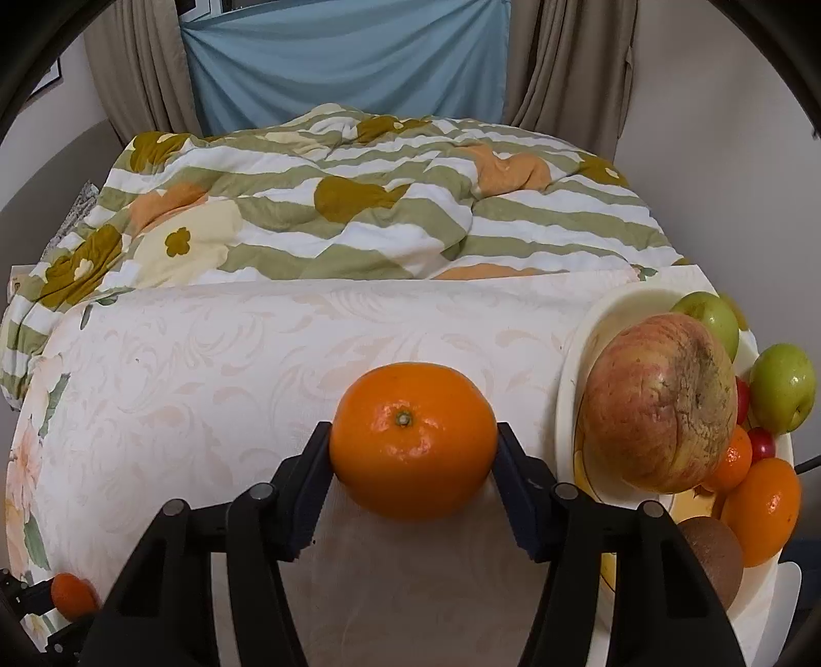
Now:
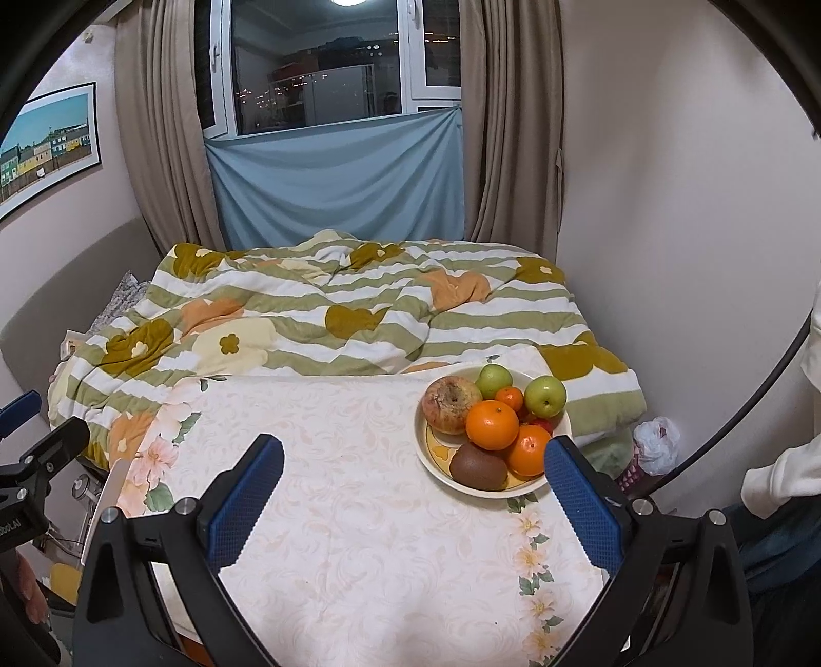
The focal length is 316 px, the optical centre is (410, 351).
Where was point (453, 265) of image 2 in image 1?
[495, 146]
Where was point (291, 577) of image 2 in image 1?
out of view
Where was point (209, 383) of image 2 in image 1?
[93, 311]
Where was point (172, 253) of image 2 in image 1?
[131, 145]
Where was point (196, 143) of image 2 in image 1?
[169, 24]
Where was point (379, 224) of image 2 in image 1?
[395, 100]
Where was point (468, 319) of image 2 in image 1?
[527, 211]
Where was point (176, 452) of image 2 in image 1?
[40, 456]
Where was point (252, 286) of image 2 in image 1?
[220, 165]
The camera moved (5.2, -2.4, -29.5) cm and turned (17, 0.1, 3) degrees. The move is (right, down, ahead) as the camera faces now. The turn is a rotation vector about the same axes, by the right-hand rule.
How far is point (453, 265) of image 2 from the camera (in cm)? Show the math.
Same point in image 1: (495, 146)
Lens distortion: too large to triangulate
Depth by eye ≈ 113.7 cm
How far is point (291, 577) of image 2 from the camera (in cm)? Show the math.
Same point in image 1: out of view, so can't triangulate
Depth by eye ≈ 25.1 cm
